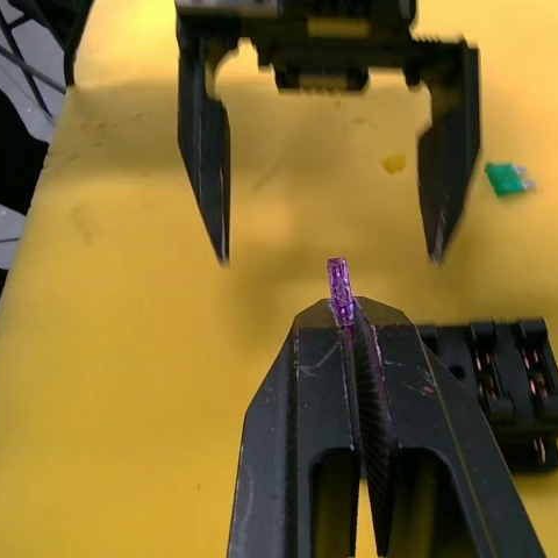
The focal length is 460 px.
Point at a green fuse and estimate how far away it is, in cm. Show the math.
Position in the image: (508, 178)
Endpoints: (488, 180), (531, 180)
Apparent size = 531 - 488 = 43 px
Physical size ≈ 2.0 cm
Distance = focal length · physical size / apparent size = 460 · 2.0 / 43 = 21.4 cm
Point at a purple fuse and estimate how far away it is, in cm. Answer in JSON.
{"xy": [338, 286], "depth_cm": 10.5}
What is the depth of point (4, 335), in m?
0.202
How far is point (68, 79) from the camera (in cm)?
29.7
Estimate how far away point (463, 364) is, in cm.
13.8
